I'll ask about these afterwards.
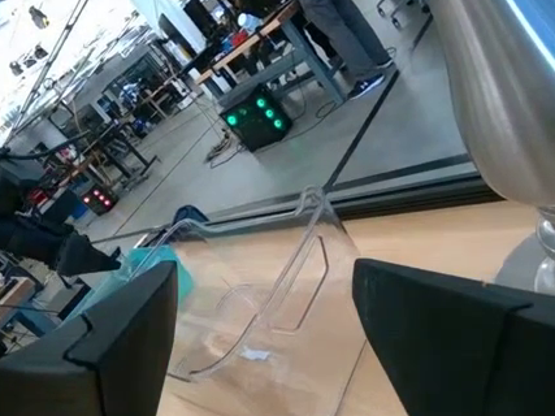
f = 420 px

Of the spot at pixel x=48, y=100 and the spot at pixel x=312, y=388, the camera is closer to the spot at pixel x=312, y=388.
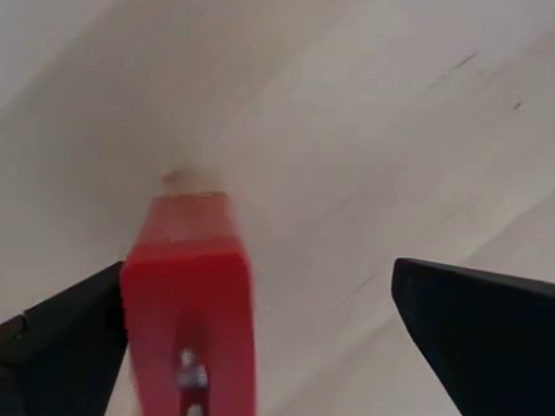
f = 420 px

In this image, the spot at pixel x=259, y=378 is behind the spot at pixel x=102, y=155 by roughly 0.1 feet.
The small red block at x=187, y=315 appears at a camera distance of 0.3 feet.
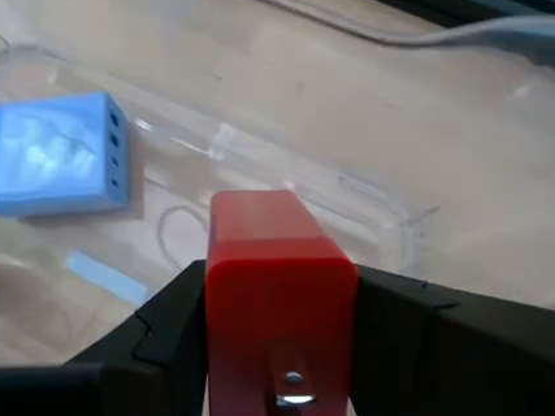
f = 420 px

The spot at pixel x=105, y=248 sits 0.6 feet from the camera.
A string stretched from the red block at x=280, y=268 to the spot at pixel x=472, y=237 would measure 0.5 feet.
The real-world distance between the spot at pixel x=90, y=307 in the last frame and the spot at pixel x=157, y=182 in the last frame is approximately 0.2 feet.
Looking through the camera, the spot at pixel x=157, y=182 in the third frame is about 0.6 feet away.
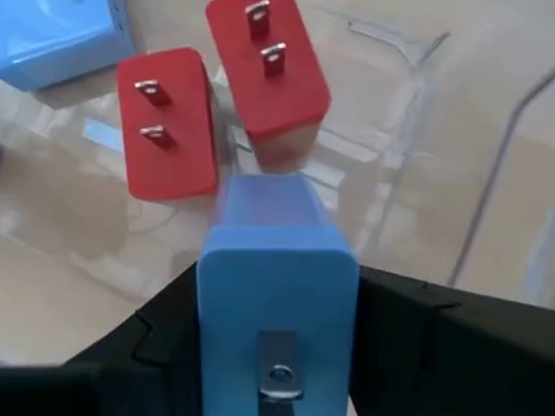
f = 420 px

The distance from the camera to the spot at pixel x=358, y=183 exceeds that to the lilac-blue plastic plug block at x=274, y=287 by 0.4 feet.
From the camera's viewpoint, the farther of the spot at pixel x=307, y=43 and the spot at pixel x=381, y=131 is the spot at pixel x=381, y=131.
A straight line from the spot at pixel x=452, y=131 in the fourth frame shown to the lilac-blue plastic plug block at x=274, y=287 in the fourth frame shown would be 0.5 feet long.
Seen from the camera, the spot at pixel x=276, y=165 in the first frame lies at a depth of 11.0 feet.
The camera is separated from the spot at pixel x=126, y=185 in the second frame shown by 0.4 feet.
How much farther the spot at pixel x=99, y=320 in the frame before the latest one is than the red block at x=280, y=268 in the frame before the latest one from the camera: 0.3 feet.
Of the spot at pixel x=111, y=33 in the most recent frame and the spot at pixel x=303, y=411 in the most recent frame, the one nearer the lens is the spot at pixel x=303, y=411 in the most recent frame.
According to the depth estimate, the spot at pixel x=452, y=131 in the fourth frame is 0.6 feet from the camera.
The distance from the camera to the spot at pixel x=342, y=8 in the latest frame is 0.6 feet.
